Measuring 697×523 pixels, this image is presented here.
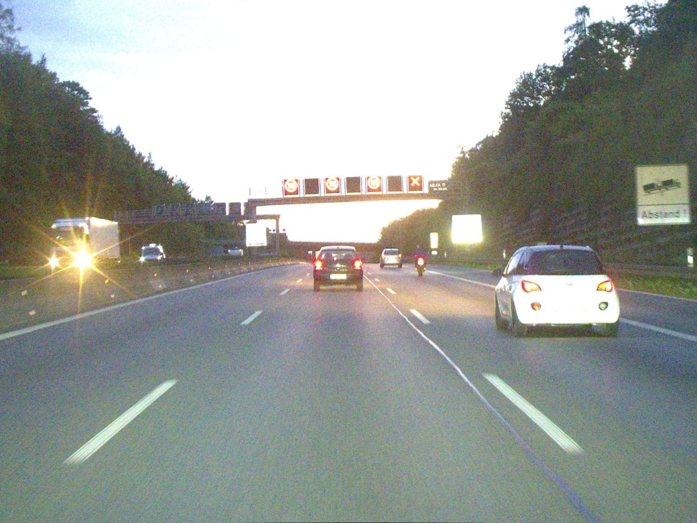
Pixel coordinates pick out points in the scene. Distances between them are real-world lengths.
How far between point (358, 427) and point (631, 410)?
274cm

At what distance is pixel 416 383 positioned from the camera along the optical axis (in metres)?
15.9

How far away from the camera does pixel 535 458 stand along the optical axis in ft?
34.2

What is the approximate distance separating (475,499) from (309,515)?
3.50 feet

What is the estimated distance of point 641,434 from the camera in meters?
11.8

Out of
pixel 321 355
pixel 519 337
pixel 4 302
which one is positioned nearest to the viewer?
pixel 321 355

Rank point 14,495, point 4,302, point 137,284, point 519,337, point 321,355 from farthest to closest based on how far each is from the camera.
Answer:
point 137,284 → point 4,302 → point 519,337 → point 321,355 → point 14,495

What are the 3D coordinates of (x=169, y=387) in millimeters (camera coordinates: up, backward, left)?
(-1286, -15352, 1840)

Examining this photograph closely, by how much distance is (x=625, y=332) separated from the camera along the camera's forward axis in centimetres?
2477

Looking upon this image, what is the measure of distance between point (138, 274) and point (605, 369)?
27816mm

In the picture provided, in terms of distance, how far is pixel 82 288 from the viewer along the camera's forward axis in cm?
3474

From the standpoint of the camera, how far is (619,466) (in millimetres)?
10076

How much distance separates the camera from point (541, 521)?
8.09 m

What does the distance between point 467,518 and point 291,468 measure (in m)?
2.05

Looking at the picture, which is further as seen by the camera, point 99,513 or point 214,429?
point 214,429

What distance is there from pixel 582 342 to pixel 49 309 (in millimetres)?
12473

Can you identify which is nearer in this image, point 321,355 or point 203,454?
point 203,454

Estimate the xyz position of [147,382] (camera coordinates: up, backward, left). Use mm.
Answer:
(-1294, -16050, 2160)

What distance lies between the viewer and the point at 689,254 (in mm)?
52524

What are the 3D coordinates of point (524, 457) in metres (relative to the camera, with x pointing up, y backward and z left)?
(-1.37, -10.49, -1.24)

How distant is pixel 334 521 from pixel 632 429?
179 inches

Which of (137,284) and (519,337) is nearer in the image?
(519,337)

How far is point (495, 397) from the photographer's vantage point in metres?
14.5
